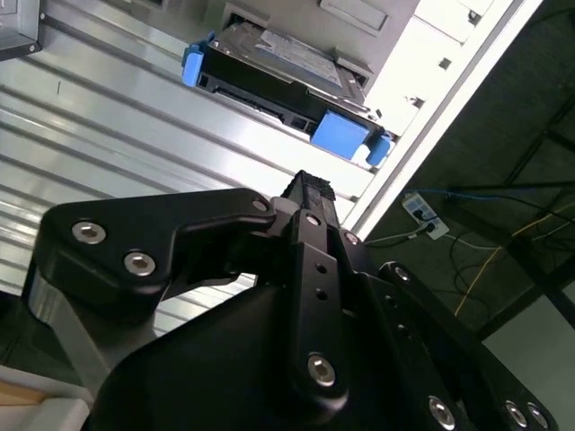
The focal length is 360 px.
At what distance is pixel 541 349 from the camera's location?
58.41 inches

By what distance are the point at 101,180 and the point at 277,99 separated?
0.940 ft

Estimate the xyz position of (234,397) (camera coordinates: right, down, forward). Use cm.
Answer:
(-0.9, 3.2, 6.2)

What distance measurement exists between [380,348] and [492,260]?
1.664 meters

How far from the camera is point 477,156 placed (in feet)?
4.079

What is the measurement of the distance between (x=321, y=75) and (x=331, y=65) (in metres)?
0.059

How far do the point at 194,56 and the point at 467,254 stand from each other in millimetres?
1561

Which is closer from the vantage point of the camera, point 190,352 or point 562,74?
point 190,352

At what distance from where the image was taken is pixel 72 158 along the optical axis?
37.7 cm

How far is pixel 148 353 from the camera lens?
0.062 m

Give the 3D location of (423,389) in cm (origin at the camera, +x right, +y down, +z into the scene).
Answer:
(2.8, 3.6, 7.1)

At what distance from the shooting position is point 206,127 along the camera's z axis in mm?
358

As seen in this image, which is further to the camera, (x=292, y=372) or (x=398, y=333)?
(x=398, y=333)

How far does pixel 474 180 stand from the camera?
129.4 centimetres

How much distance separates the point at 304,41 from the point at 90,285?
0.946ft

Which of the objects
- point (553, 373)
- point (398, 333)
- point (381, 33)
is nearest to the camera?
point (398, 333)

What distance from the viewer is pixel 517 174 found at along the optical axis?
128.3cm

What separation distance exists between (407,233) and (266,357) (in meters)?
1.445

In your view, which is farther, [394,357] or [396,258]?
[396,258]

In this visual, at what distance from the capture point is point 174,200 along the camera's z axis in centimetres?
9.6

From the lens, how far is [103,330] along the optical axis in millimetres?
68

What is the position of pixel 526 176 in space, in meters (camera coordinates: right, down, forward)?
(0.878, -0.132, 1.285)

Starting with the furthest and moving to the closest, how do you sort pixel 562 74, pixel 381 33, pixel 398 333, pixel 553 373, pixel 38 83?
pixel 553 373 → pixel 562 74 → pixel 38 83 → pixel 381 33 → pixel 398 333
